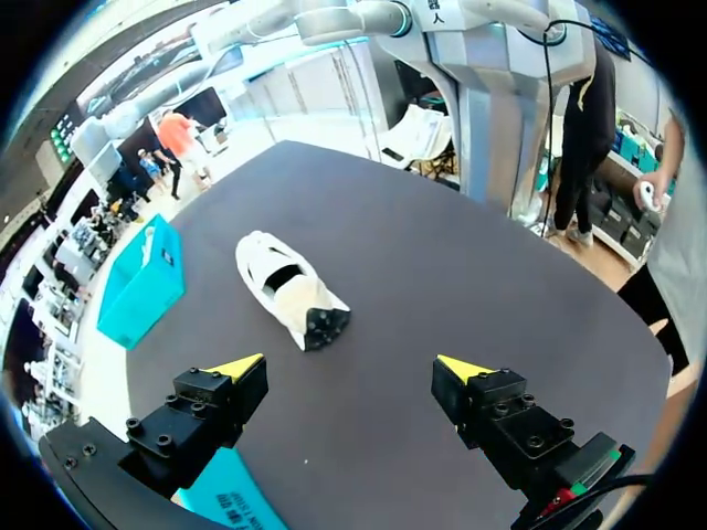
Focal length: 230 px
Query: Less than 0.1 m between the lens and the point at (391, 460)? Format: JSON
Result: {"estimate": false}
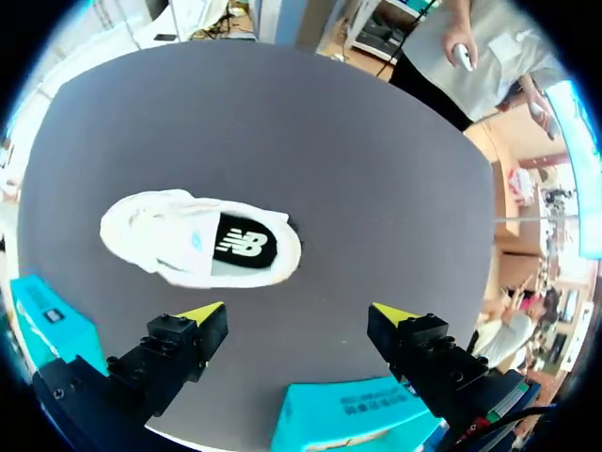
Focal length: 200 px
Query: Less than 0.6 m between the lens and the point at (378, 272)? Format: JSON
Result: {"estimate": true}
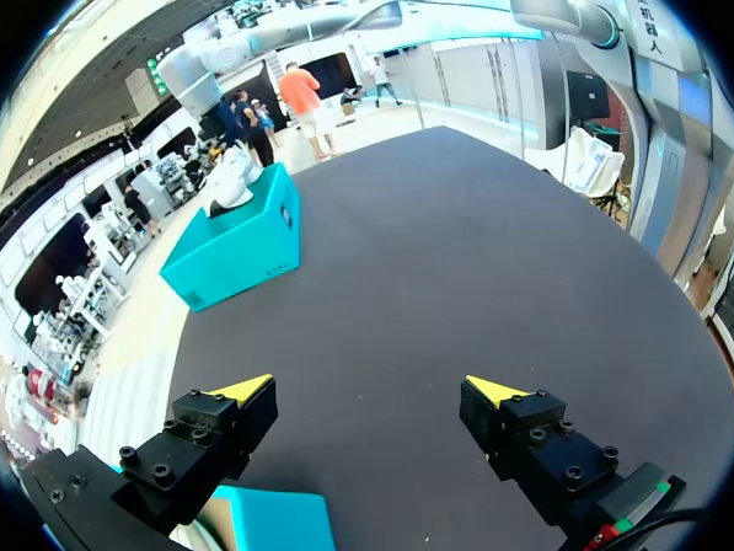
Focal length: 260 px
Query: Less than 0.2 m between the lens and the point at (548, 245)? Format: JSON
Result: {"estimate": false}
